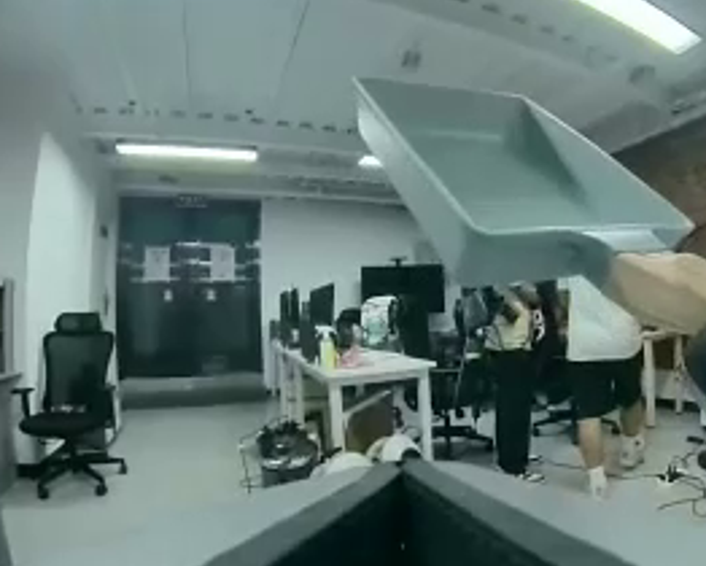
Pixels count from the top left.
Compute the depth of pixel (273, 179) in camera coordinates. -> 4.9 m
Pixel (165, 400) is how far from the camera? -> 4.5 m
Of pixel (101, 308) and pixel (92, 508), which has the smaller depth? -> pixel (92, 508)
